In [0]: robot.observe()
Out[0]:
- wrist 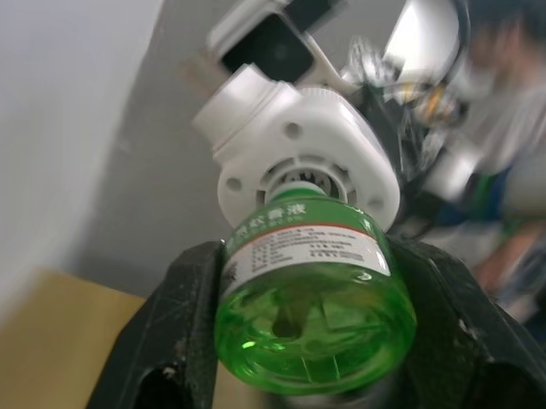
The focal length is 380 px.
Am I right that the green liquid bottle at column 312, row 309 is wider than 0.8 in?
yes
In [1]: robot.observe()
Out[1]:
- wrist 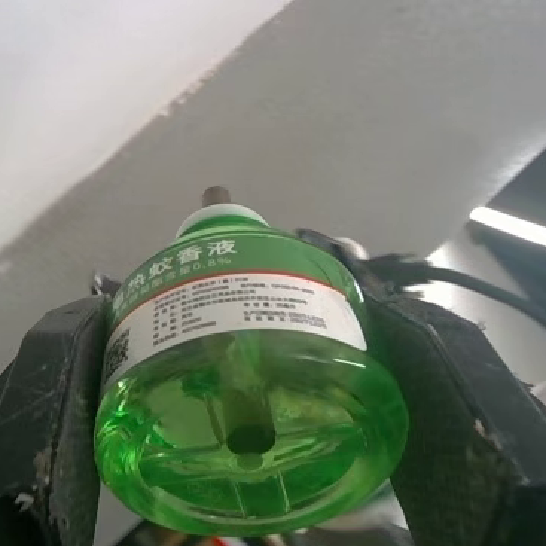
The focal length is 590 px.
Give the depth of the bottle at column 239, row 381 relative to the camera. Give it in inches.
2.8 in
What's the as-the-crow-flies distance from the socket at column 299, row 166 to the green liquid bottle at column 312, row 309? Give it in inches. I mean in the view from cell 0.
2.2 in
